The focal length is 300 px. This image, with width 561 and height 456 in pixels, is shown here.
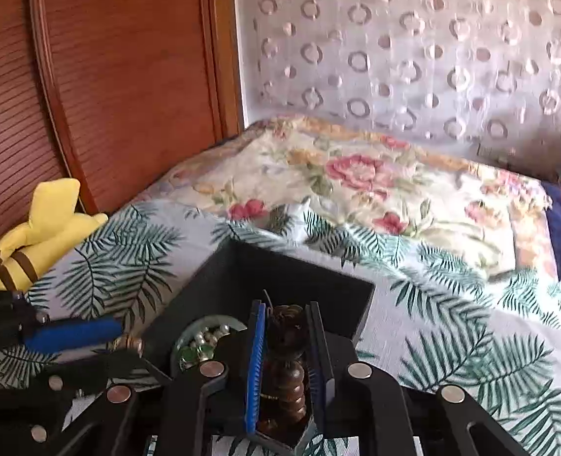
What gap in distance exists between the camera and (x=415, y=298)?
10.17 inches

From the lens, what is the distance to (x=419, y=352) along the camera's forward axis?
215 mm

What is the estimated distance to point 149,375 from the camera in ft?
0.698

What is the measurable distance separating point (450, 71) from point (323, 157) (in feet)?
3.699

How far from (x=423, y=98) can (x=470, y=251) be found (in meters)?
1.336

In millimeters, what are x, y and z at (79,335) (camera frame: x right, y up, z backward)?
(-112, -59, -133)

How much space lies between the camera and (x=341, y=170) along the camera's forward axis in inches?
41.20

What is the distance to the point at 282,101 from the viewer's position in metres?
2.101

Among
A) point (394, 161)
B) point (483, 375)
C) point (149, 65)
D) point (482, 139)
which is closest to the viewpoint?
point (483, 375)

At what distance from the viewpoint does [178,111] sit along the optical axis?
1.074 meters

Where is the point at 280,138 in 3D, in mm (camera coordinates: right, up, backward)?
(1, 369, -1215)

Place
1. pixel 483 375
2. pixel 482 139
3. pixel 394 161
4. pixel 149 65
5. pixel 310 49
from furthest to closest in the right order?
1. pixel 310 49
2. pixel 482 139
3. pixel 394 161
4. pixel 149 65
5. pixel 483 375

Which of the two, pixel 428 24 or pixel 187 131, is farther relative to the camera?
pixel 428 24

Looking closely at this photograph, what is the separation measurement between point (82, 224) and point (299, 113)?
1823 millimetres

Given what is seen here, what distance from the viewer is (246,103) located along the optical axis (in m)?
2.234

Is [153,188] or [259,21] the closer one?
[153,188]

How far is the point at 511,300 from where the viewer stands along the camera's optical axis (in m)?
0.505

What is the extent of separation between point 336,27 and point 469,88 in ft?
2.988

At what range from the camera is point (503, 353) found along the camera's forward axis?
196mm

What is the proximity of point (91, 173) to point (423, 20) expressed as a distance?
184.5 centimetres

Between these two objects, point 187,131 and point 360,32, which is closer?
point 187,131

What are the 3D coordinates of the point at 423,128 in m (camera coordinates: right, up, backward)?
(0.918, 0.646, -1.734)

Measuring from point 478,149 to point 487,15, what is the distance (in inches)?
34.52
